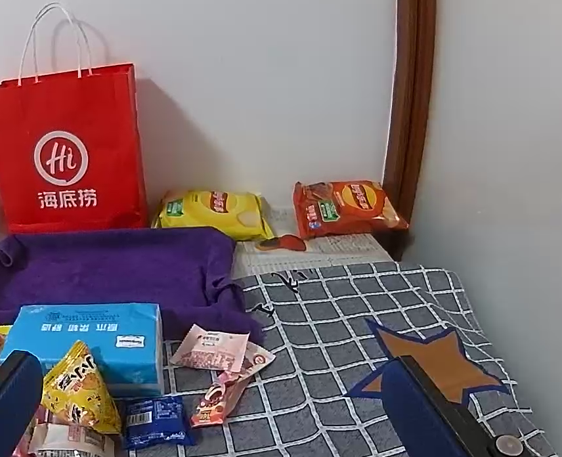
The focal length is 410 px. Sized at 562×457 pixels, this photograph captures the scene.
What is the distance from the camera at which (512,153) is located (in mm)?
488

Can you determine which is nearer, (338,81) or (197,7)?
(197,7)

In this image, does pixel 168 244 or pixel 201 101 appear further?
pixel 201 101

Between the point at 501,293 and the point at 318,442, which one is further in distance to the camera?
the point at 501,293

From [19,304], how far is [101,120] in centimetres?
27.1

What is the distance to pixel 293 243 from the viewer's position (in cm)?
65.1

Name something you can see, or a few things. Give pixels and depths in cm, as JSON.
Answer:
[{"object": "small blue packet", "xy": [156, 421], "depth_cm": 31.0}, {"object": "pale pink sachet", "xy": [211, 349], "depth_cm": 39.3}]

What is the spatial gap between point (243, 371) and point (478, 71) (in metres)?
0.527

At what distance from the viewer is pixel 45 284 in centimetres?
48.1

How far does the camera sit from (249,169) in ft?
2.340

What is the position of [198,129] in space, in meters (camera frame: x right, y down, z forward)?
(-0.135, -0.167, 0.657)

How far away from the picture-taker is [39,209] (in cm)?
53.7

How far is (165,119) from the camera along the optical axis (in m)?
0.633

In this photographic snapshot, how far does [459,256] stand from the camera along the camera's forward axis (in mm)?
625

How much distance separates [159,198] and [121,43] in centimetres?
28.0

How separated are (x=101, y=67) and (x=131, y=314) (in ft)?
1.367

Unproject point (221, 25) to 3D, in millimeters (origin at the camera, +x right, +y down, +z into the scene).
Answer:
(-84, -324, 586)

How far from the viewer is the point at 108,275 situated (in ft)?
1.693
